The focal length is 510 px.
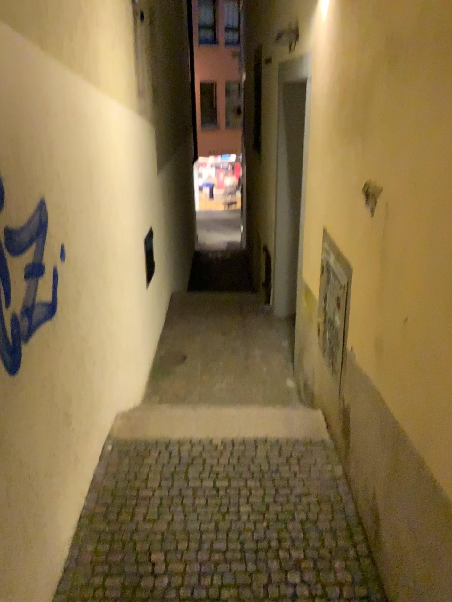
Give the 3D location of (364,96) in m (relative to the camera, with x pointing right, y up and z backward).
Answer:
(0.62, 0.92, -2.29)

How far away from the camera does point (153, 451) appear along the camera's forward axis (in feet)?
9.85

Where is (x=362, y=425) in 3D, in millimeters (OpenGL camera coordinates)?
(641, -587, -2415)

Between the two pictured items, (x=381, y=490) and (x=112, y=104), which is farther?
(x=112, y=104)

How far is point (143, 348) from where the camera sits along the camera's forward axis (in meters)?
4.60

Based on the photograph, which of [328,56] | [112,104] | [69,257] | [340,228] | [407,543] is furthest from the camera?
[112,104]

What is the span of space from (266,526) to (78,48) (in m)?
2.49

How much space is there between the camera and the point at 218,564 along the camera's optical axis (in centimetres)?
221

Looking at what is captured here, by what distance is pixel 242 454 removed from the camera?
2.97m

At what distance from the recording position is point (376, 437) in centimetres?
219

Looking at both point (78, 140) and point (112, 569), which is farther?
point (78, 140)

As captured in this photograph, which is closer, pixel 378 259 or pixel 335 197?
pixel 378 259

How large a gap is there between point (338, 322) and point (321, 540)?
1136mm

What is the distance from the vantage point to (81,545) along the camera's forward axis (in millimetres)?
2321

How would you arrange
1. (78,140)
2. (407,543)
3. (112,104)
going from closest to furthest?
(407,543), (78,140), (112,104)

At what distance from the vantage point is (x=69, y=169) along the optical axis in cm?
236

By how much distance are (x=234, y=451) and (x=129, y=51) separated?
2.98 meters

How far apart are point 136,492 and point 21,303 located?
133 centimetres

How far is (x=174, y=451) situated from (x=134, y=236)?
183 cm

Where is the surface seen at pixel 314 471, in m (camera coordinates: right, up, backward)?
(0.47, -0.91, -2.75)

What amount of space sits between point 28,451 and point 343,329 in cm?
170

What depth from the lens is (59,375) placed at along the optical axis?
2194 mm

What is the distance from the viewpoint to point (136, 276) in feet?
13.8
